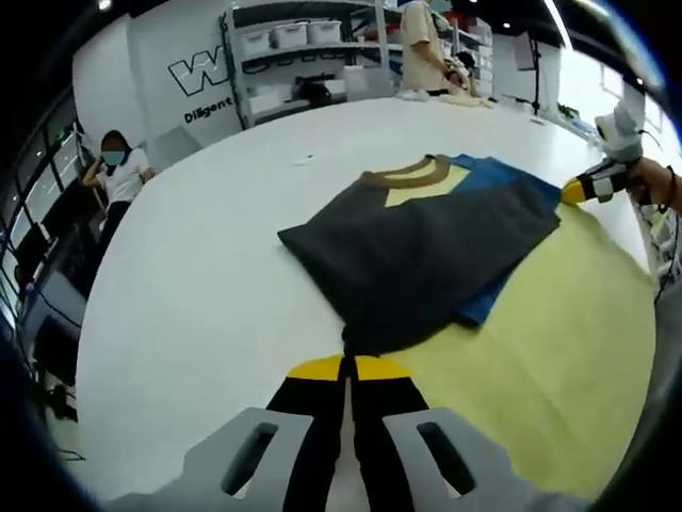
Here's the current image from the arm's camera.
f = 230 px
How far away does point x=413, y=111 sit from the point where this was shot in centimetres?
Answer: 62.3 cm
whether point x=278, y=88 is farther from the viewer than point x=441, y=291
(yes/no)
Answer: yes
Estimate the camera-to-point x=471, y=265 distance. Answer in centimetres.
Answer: 15.0 cm
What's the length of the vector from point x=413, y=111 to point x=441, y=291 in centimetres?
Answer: 71.9 cm
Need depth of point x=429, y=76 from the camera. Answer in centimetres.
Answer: 100.0 cm
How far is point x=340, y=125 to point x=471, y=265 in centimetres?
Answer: 51.6 cm
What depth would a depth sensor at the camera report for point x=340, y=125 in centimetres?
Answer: 51.9 cm
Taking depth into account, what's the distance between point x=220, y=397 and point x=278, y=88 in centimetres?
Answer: 240.2 cm
